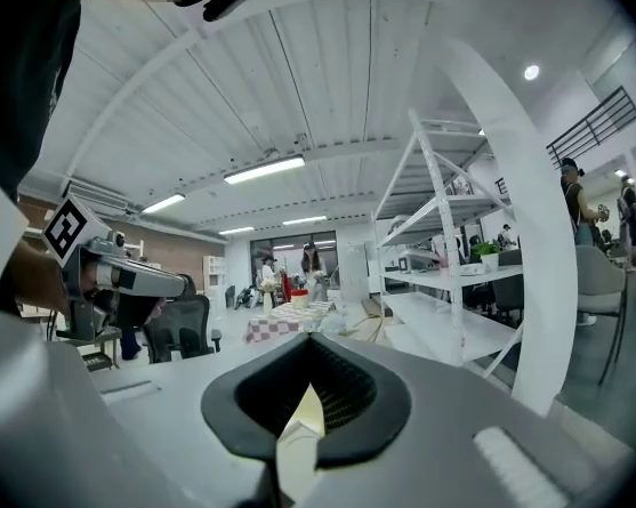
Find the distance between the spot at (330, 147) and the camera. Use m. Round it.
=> Around 2.3 m
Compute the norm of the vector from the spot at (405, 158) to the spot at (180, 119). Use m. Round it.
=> Around 2.4 m
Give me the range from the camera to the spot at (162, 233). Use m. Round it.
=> Around 3.8 m
